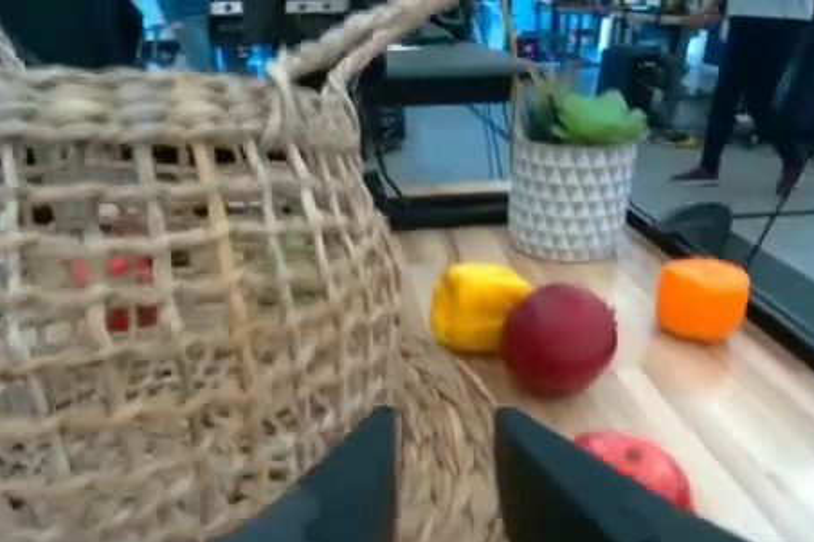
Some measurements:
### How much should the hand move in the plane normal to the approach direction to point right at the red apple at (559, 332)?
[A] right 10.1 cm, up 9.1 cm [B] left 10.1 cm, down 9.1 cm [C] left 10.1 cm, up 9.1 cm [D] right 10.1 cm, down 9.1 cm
D

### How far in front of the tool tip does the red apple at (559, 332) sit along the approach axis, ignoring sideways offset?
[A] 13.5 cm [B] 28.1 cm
B

